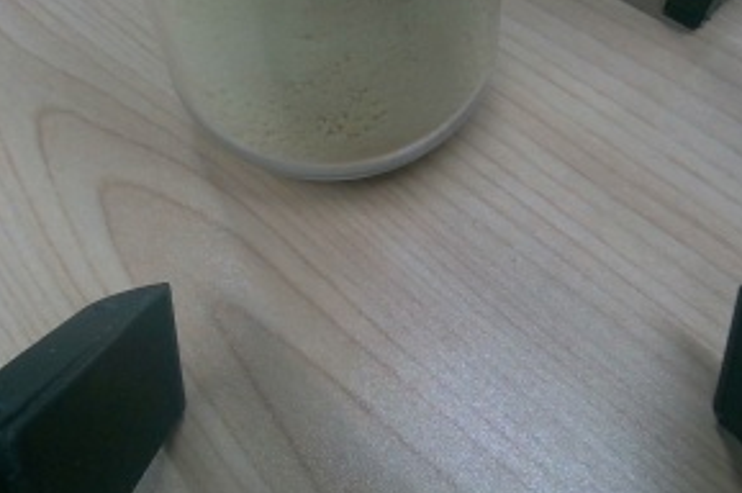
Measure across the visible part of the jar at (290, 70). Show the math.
Physical size ≈ 6.3 cm
Edge pixels: (170, 70), (491, 70)
Apparent size = 491 - 170 = 321 px
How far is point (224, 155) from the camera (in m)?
0.125
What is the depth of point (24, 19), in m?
0.145
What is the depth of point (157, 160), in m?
0.124
